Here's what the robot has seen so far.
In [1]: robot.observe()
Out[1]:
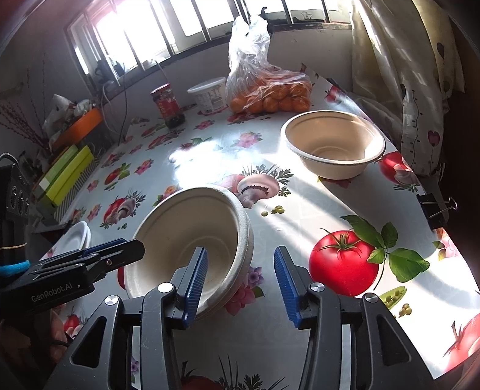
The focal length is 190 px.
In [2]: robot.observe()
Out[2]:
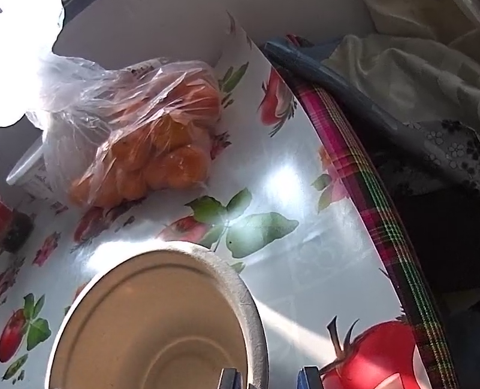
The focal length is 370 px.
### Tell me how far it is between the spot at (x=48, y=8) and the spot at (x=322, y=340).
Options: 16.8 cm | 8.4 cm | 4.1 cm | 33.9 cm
33.9 cm

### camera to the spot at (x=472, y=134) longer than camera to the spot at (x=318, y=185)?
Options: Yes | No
Yes

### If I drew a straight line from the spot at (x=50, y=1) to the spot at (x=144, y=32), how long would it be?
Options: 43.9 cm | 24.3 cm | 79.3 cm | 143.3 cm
24.3 cm

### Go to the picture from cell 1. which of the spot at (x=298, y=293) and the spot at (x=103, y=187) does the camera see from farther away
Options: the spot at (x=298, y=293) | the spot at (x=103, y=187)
the spot at (x=103, y=187)

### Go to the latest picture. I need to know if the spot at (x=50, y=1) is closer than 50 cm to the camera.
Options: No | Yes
Yes

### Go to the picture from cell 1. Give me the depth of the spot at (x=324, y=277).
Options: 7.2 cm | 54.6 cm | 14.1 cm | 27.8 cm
14.1 cm

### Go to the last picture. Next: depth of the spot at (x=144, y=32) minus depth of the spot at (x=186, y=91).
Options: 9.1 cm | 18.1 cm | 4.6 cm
18.1 cm

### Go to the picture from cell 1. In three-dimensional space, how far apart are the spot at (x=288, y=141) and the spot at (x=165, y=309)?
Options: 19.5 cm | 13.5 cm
19.5 cm

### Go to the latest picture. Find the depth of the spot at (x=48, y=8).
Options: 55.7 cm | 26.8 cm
26.8 cm

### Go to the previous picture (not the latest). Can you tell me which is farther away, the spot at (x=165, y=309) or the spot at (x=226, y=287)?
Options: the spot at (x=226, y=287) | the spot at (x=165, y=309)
the spot at (x=226, y=287)

